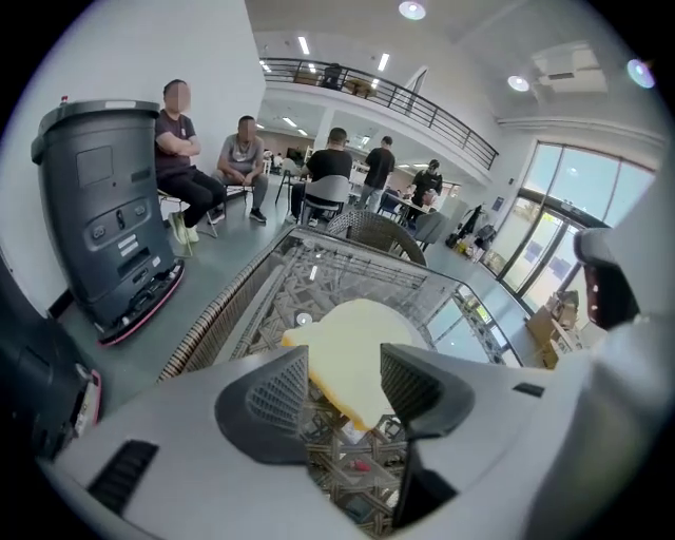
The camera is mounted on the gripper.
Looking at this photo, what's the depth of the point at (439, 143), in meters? about 3.277 m
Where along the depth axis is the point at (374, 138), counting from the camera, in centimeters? about 438.1 cm
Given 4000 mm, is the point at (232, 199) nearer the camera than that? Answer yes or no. yes
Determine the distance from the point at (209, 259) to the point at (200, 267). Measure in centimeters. about 10.5 cm
